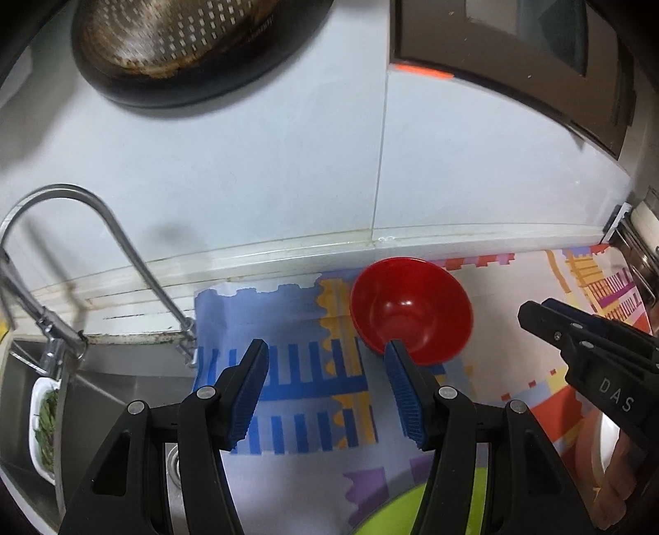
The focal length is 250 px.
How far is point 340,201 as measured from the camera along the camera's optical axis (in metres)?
0.250

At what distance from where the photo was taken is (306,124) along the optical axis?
18.3cm

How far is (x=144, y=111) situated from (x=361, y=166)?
0.210 m

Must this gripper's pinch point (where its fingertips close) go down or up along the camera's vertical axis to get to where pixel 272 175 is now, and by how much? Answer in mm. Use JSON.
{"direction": "up", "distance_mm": 131}

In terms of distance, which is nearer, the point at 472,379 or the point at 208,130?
the point at 208,130

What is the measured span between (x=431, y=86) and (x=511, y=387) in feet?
1.037

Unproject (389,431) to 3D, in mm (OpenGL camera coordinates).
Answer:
(57, -138, -197)

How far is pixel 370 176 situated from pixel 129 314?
1.182ft

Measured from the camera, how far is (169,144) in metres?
0.168

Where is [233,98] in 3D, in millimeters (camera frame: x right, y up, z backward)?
(-74, 144, -153)

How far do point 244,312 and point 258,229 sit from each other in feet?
0.308

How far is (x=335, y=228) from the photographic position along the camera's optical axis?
27.7 centimetres

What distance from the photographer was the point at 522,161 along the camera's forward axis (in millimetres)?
222

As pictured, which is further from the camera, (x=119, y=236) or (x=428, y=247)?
(x=428, y=247)

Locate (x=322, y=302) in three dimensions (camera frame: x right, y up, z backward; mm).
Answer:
(-5, -25, -283)

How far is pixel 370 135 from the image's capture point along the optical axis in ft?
0.649

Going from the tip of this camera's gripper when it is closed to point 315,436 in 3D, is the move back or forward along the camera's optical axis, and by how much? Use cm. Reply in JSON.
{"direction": "forward", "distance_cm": 6.5}

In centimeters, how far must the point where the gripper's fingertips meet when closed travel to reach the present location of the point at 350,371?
12.2

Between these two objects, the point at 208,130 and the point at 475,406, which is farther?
the point at 208,130

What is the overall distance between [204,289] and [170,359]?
100 millimetres

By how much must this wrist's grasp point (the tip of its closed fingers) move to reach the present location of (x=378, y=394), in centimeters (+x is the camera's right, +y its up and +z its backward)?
(5.0, -7.4, -9.0)

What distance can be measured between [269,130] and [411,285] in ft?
0.667

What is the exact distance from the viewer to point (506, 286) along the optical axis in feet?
0.957

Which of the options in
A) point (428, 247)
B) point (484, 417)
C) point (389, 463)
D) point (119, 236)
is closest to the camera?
point (484, 417)

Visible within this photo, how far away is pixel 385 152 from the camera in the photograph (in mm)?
212

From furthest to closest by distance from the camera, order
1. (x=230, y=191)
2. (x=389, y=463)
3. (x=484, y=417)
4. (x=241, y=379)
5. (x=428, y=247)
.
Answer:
(x=428, y=247), (x=230, y=191), (x=389, y=463), (x=241, y=379), (x=484, y=417)

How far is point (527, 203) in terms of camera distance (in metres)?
0.276
